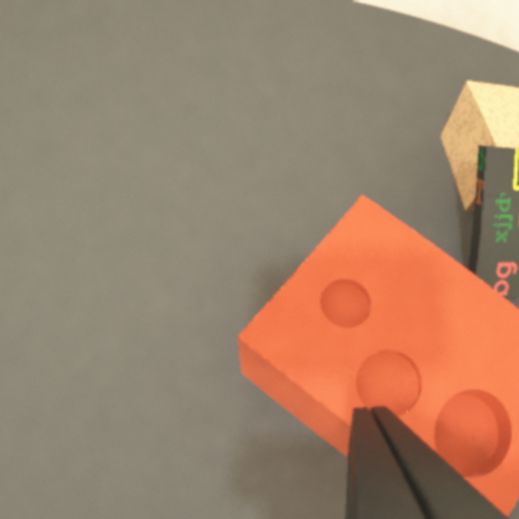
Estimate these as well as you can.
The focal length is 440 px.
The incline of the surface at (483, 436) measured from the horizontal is 0°.
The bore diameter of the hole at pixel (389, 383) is 2 cm.
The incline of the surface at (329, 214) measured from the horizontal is 0°.
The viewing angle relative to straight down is 26°.
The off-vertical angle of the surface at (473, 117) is 1°.
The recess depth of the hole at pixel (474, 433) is 1 cm.
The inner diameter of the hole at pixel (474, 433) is 3 cm.
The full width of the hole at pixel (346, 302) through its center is 2 cm.
